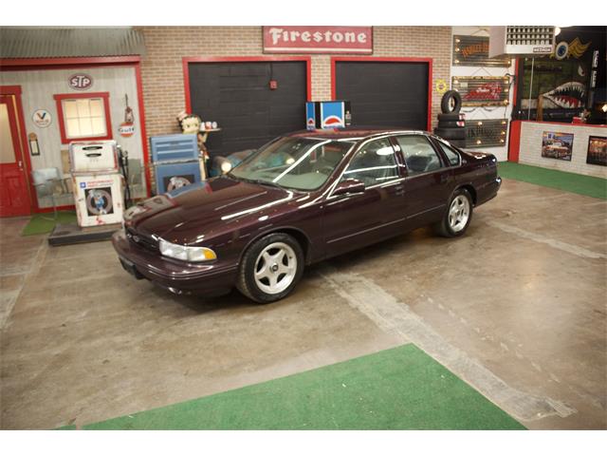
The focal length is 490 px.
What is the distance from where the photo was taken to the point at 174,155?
841cm

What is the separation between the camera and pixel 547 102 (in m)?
13.7

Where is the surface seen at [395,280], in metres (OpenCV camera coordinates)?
(0.97, 0.56, 5.17)

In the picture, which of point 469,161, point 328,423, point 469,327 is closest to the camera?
point 328,423

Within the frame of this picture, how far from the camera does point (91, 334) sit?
164 inches

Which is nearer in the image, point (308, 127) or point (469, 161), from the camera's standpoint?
point (469, 161)

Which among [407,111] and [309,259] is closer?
[309,259]

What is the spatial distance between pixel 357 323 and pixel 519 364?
51.2 inches

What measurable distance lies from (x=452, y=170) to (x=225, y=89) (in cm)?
551

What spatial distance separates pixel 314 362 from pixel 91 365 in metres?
1.68

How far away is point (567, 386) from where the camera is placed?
331cm

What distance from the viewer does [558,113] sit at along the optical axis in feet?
45.8

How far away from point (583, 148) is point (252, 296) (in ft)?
30.9

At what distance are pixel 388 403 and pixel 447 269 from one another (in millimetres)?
2650

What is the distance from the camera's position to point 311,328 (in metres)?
4.18

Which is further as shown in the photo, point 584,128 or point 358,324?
point 584,128

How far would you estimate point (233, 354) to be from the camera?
12.4ft

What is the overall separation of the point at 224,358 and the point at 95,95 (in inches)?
265

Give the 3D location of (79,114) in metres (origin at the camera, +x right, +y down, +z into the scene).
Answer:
(-4.03, -2.03, 8.80)

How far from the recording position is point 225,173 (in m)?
5.90

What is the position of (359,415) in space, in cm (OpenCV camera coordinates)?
(35, 115, 302)

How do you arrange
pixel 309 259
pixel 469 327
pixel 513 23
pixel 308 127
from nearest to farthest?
pixel 513 23 → pixel 469 327 → pixel 309 259 → pixel 308 127

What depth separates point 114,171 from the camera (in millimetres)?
7145
